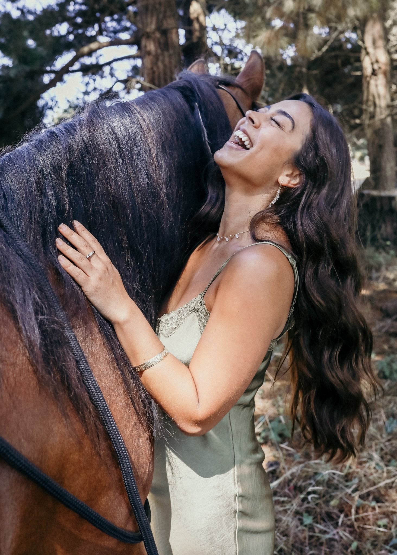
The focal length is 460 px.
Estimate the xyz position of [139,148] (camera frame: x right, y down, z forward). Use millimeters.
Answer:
(-140, -307, 1098)

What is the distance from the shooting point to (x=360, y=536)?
6.99 feet

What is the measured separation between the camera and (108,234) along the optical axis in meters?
1.03

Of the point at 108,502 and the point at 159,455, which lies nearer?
the point at 108,502

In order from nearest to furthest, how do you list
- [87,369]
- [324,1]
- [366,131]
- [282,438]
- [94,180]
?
[87,369]
[94,180]
[282,438]
[324,1]
[366,131]

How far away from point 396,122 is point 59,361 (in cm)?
621

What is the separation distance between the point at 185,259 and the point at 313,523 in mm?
1589

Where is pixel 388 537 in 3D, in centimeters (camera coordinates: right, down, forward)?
(87, 119, 211)

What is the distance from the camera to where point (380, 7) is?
368cm

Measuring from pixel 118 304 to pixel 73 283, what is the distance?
10cm

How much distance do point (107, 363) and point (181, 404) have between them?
0.18 metres

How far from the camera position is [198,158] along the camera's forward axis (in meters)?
1.32

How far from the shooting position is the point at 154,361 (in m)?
0.96

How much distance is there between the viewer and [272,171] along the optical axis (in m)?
1.30

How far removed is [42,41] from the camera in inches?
143

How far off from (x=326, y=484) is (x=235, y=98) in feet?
6.51

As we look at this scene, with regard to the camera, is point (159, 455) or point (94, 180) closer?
point (94, 180)

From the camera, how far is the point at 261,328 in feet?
3.50

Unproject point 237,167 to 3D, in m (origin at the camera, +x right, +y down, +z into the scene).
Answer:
(0.11, -0.30, 1.25)

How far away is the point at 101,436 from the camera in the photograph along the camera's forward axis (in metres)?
0.87

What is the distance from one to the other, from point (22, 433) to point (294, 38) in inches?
160

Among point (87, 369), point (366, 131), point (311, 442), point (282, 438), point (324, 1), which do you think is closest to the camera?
point (87, 369)

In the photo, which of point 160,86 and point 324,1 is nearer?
point 160,86
